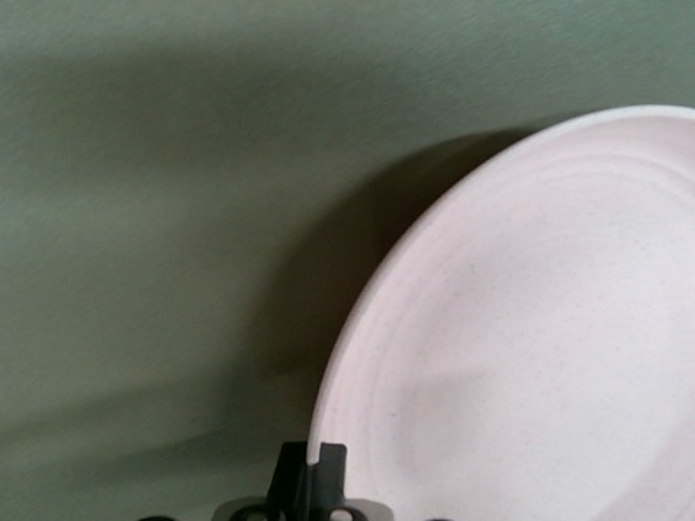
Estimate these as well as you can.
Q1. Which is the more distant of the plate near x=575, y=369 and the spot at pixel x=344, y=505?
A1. the plate near x=575, y=369

